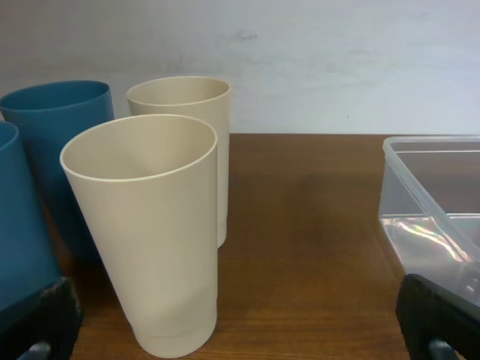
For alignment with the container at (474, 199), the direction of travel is right.
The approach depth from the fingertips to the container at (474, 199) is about 26.5 centimetres.
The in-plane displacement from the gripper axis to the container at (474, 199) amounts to 27.1 centimetres right and 12.2 centimetres down.
